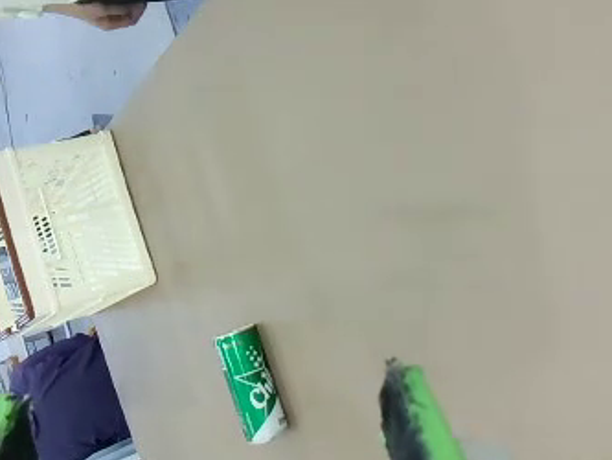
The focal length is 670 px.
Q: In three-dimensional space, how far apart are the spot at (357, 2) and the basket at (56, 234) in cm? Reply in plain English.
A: Estimated: 59.6 cm.
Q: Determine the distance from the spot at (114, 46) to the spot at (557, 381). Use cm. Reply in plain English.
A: Straight line: 312.6 cm.
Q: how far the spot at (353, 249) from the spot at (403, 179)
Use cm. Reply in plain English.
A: Straight line: 9.8 cm.
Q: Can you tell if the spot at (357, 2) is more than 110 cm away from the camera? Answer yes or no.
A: no
